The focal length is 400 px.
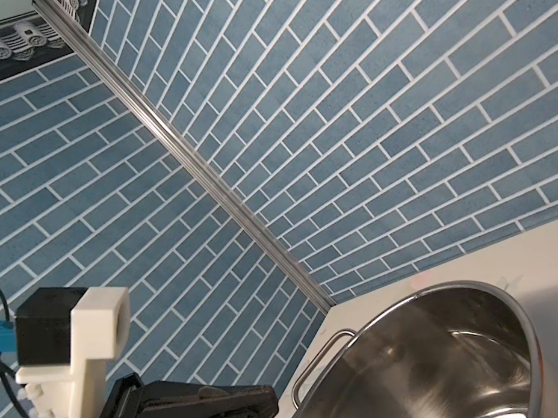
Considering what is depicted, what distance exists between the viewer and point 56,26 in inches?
38.73

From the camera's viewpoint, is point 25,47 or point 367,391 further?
point 25,47

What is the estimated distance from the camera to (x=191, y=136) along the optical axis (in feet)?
3.351

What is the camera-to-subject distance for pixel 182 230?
3.228 feet

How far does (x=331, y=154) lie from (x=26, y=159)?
0.595m

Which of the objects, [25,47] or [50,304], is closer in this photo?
[50,304]

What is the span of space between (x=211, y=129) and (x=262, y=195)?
7.31 inches

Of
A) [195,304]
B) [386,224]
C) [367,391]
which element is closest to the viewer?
[367,391]

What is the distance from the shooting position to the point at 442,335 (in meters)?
0.407

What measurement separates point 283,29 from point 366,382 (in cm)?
55.7

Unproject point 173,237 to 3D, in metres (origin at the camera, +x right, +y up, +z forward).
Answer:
(-0.230, -0.062, 0.968)

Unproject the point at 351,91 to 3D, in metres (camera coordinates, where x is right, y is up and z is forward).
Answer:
(0.133, 0.194, 0.715)

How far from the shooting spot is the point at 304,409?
0.424 metres

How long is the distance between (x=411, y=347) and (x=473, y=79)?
15.53 inches

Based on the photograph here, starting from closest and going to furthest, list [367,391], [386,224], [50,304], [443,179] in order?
[50,304] < [367,391] < [443,179] < [386,224]

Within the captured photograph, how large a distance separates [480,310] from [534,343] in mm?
112

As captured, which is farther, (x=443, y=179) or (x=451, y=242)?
(x=451, y=242)

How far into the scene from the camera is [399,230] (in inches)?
32.92

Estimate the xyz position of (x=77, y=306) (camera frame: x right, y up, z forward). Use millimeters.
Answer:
(-105, -49, 235)

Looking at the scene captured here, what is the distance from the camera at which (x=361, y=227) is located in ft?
2.914

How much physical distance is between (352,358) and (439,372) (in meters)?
0.095

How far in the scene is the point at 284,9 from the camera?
0.699m

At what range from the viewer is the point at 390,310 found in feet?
1.423
